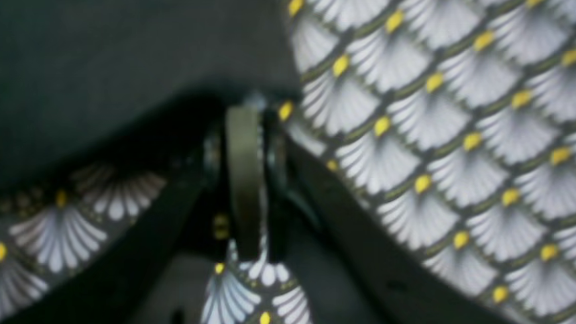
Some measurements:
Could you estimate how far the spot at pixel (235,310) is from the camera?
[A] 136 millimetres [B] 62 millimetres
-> [A] 136 millimetres
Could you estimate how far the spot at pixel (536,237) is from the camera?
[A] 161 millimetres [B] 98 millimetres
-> [A] 161 millimetres
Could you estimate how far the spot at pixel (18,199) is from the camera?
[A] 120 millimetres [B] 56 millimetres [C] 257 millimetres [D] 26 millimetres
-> [A] 120 millimetres
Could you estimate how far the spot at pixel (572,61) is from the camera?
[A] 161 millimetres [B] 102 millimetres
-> [A] 161 millimetres
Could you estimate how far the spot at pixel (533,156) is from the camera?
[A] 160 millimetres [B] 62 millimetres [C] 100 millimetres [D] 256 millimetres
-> [A] 160 millimetres
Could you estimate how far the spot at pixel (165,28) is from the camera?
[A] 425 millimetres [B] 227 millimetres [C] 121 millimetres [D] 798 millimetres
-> [C] 121 millimetres
